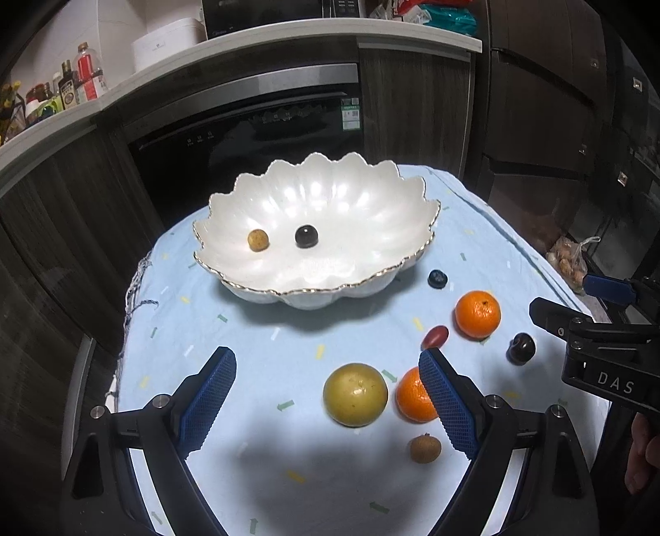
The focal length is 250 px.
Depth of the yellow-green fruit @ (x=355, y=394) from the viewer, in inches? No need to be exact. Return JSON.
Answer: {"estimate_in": 6}
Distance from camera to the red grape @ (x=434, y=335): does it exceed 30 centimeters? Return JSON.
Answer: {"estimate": false}
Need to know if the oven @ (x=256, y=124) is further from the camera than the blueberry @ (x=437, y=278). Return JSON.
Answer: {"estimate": true}
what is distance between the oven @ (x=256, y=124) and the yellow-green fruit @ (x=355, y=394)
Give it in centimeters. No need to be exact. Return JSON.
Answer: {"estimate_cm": 58}
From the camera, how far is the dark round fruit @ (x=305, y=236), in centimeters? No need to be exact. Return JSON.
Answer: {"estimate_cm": 30}
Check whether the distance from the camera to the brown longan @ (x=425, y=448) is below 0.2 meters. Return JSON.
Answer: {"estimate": true}
